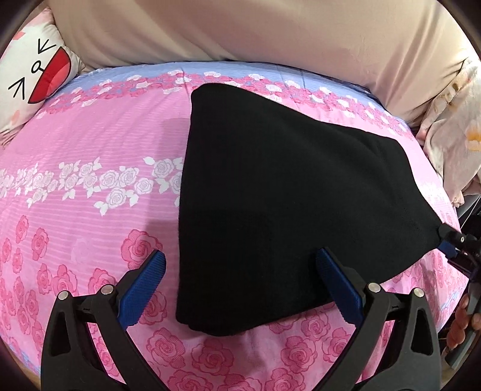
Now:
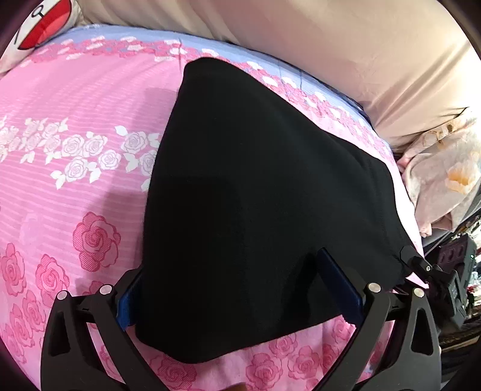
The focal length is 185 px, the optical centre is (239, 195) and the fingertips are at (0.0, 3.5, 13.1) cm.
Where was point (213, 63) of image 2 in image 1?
[215, 88]
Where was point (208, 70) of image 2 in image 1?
[211, 96]
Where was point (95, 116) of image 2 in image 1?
[123, 152]
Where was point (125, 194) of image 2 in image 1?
[162, 211]
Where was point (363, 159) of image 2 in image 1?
[372, 143]
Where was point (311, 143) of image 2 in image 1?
[318, 142]
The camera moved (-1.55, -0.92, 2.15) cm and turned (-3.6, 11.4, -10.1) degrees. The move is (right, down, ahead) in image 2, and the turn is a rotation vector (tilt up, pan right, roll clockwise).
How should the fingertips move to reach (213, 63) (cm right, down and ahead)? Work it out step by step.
Same point in image 1: (215, 88)
Lens distortion: too large to triangulate
Estimated depth ≈ 14.0 cm
Right of the camera ≈ -2.4 cm
Down from the camera ≈ -12.5 cm
From the fingertips = (right, down, depth) − fingertips = (-2.4, -12.5, 14.0) − (0.0, 3.5, 13.1) = (-2.4, -16.0, 0.9) cm
Between the fingers? no
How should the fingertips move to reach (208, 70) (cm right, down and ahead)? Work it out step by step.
Same point in image 1: (211, 96)
Lens distortion: too large to triangulate
Estimated depth ≈ 13.2 cm
Right of the camera ≈ -2.7 cm
Down from the camera ≈ -10.9 cm
From the fingertips = (right, down, depth) − fingertips = (-2.7, -10.9, 13.2) − (0.0, 3.5, 13.1) = (-2.7, -14.4, 0.1) cm
Between the fingers? no
